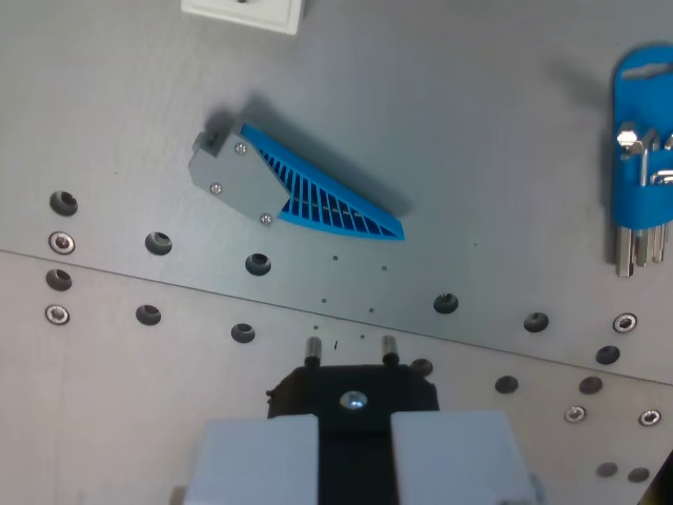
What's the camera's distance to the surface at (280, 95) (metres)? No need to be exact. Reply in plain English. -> The surface at (280, 95) appears at a camera distance of 0.40 m.
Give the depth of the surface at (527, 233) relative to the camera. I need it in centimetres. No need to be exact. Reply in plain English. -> In this image, the depth of the surface at (527, 233) is roughly 44 cm.
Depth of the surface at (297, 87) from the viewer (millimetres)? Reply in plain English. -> Relative to the camera, the surface at (297, 87) sits at a depth of 397 mm.
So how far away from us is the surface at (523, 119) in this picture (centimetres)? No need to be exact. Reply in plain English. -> Measured from the camera, the surface at (523, 119) is 41 cm away.
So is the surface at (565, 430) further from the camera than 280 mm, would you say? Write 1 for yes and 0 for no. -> 1
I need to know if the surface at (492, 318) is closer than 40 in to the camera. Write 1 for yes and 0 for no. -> 1
